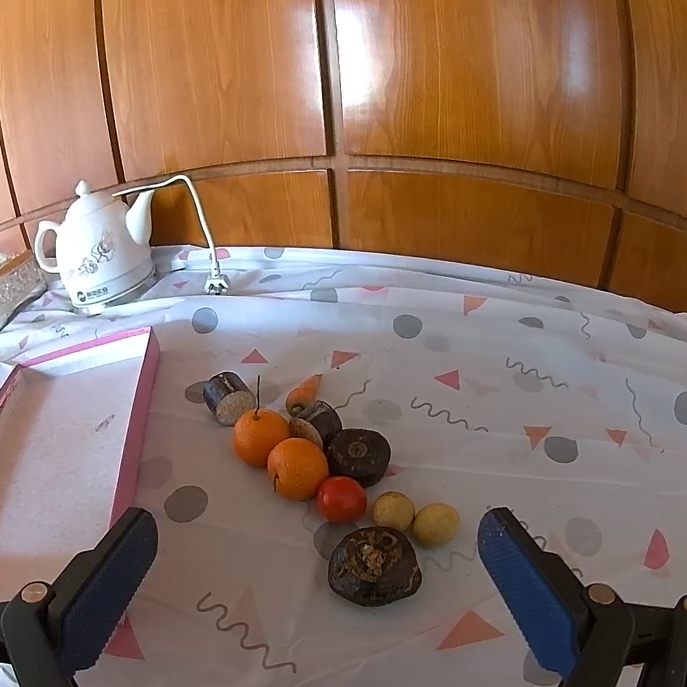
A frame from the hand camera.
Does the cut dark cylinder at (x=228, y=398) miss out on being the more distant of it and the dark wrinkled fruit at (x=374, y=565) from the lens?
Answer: no
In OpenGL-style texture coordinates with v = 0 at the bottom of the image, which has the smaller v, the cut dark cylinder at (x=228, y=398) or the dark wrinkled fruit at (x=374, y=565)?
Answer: the dark wrinkled fruit
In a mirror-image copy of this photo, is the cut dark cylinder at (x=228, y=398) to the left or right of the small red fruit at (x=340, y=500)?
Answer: right
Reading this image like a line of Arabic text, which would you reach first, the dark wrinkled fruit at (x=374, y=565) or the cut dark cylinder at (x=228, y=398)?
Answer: the dark wrinkled fruit
